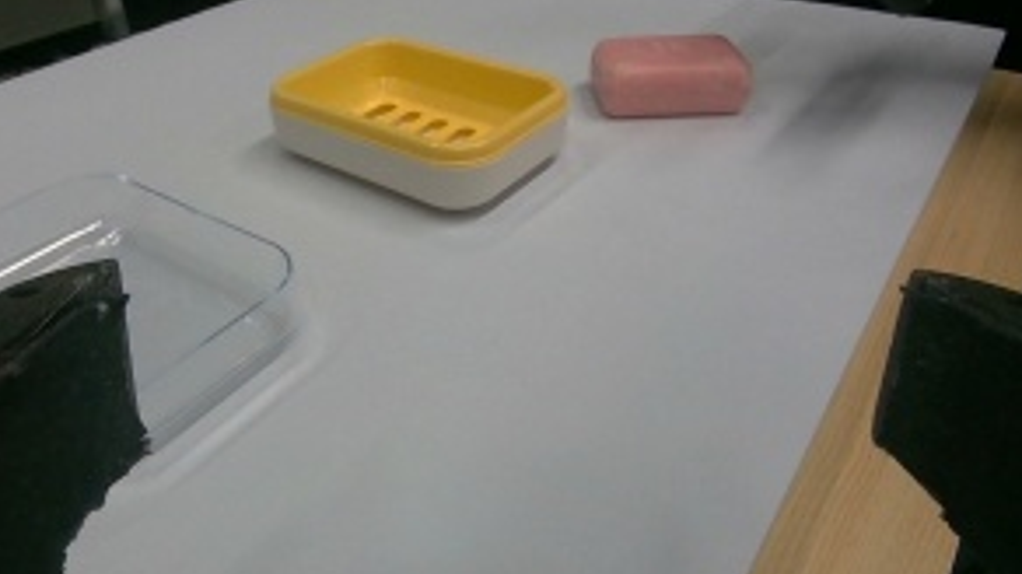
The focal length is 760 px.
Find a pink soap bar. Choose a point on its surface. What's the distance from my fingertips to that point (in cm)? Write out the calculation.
Where the fingertips would meet: at (499, 316), depth ≈ 11.4 cm
Pink soap bar: at (663, 75), depth ≈ 39.3 cm
Ahead = object depth − fingertip depth = 39.3 − 11.4 = 27.9 cm
Right of the fingertips ≈ 10.9 cm
Down from the fingertips ≈ -10.7 cm
Distance = √(ahead² + right² + down²) = √(27.9² + 10.9² + (-10.7)²) = 31.8 cm
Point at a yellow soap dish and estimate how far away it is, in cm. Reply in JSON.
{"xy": [393, 134], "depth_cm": 32.6}
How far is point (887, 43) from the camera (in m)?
0.482
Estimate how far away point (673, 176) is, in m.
0.358
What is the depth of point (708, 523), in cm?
20.9
